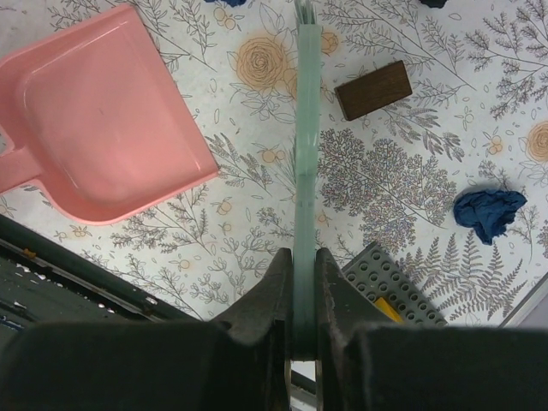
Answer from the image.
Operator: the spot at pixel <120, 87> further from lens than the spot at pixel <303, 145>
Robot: yes
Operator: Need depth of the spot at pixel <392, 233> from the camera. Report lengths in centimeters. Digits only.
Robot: 35.7
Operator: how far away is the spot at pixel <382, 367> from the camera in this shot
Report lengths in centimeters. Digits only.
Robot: 3.1
